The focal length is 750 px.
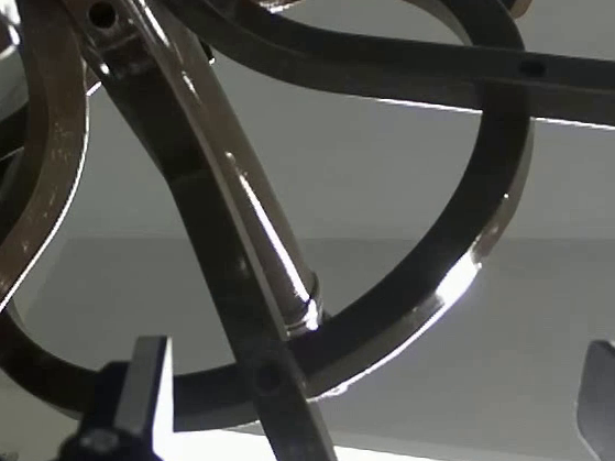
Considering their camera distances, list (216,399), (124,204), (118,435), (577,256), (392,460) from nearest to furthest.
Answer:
1. (118,435)
2. (216,399)
3. (392,460)
4. (577,256)
5. (124,204)

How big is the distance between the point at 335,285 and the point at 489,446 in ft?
1.251

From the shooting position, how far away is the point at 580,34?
7.524ft

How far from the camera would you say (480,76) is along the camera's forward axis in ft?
0.931

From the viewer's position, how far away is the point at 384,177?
2058 mm

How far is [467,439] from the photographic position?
1.060 metres

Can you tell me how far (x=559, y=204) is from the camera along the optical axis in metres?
1.888

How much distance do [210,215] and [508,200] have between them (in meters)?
0.109

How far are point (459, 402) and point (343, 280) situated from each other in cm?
30.4

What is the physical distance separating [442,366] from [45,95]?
3.137 feet

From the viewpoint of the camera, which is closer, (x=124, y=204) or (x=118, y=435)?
(x=118, y=435)

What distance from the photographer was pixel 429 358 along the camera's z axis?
116.4 cm

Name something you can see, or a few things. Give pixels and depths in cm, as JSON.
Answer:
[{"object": "nearby coat stand", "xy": [182, 153], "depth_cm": 26.3}]

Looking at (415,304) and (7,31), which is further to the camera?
(415,304)

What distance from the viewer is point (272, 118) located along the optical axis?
2.391 m

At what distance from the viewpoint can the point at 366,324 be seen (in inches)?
10.34

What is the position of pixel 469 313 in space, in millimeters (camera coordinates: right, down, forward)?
(247, 129, 1195)

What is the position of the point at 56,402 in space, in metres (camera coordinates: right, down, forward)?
(-0.101, 0.069, 0.291)
